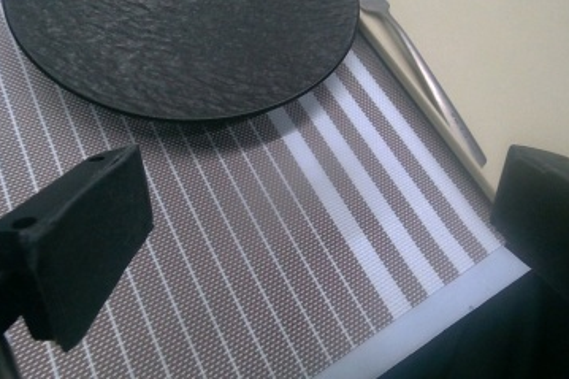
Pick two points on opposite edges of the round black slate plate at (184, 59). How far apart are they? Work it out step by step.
Real size ~ 16.7 cm
Edges: (30, 59), (341, 59)
Apparent size = 341 - 30 = 311 px
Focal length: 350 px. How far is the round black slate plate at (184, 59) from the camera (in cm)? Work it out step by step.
Distance from the camera = focal length * real size / apparent size = 350 * 16.7 / 311 = 18.8 cm
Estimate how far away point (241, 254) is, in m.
0.172
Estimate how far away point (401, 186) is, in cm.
20.2
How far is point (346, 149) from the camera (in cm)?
20.7
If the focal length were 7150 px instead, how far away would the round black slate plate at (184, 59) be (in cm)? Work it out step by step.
Distance from the camera = focal length * real size / apparent size = 7150 * 16.7 / 311 = 383.9 cm
